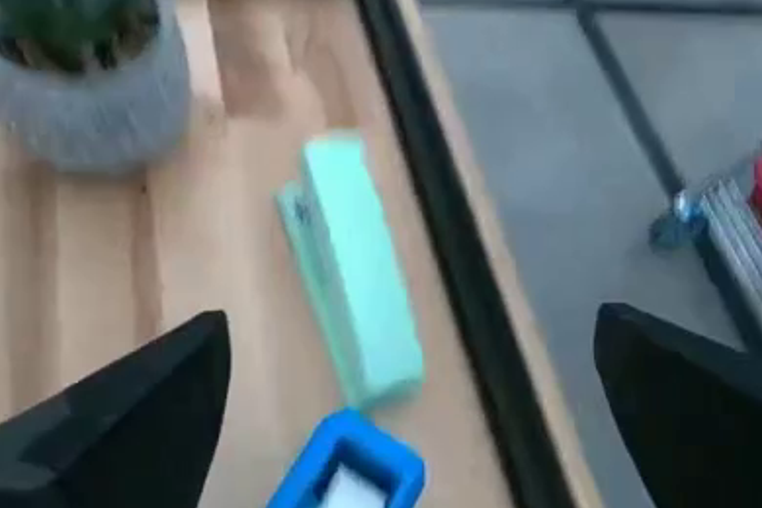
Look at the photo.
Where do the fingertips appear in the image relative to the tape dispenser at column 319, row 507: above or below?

above

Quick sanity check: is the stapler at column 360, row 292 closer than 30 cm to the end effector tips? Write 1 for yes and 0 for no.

1

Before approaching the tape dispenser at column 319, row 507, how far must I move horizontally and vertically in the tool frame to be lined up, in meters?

0.025 m left; 0.116 m down

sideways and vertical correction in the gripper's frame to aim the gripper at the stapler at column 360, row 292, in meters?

0.010 m left; 0.066 m down

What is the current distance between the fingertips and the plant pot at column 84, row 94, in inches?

9.2 in

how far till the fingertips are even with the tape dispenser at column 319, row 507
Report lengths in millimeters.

83 mm

